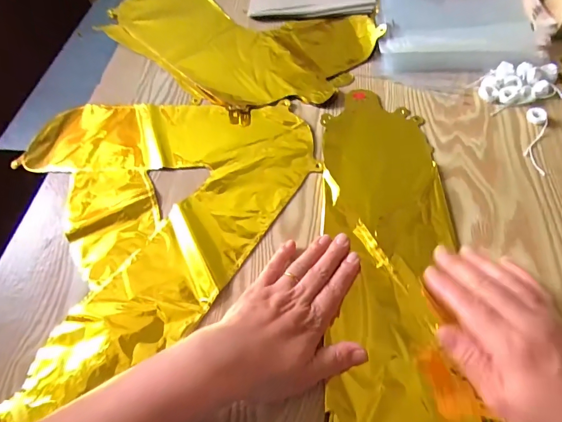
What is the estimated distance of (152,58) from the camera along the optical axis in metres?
0.544

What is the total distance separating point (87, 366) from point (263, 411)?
155 millimetres

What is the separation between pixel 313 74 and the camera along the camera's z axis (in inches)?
19.09

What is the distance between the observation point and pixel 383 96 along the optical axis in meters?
0.453

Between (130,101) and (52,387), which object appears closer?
(52,387)

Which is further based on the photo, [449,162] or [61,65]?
[61,65]

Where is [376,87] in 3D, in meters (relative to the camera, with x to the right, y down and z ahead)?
(0.127, -0.164, 0.463)

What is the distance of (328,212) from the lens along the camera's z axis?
37.2cm

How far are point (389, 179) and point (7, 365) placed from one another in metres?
0.409

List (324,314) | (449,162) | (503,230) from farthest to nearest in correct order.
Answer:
(449,162), (503,230), (324,314)

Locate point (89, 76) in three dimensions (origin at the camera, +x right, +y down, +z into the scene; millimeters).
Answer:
(-337, -239, 650)

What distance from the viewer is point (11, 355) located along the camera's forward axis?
34.9cm

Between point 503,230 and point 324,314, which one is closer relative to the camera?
point 324,314

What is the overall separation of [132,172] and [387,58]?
366 mm

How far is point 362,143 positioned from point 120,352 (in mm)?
323

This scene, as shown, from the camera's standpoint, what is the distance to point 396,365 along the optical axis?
0.939 feet

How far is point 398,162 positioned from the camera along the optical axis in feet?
1.292

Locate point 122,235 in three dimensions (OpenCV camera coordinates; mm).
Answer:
(-167, 25, 391)

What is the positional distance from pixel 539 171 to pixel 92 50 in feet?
2.377

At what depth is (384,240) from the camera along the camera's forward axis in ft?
1.138

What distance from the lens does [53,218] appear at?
41.5 centimetres

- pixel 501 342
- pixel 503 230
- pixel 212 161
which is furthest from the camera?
pixel 212 161

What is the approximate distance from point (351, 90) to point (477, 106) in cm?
15.8
